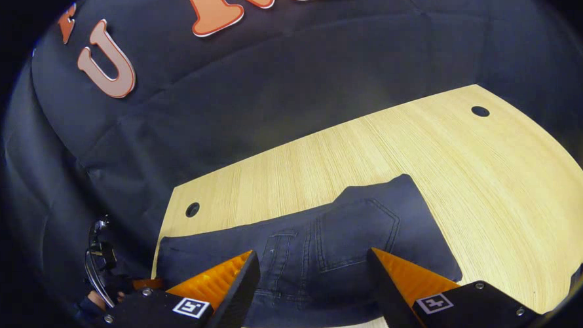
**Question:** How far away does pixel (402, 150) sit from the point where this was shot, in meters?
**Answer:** About 0.395 m

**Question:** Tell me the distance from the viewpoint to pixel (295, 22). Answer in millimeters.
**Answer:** About 335 mm

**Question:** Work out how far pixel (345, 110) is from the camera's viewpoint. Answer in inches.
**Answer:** About 19.9 in

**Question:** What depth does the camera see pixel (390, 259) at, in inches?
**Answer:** About 4.7 in

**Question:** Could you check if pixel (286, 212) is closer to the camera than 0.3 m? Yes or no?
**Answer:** No

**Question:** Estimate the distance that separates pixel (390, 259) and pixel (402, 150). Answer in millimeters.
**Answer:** About 338 mm

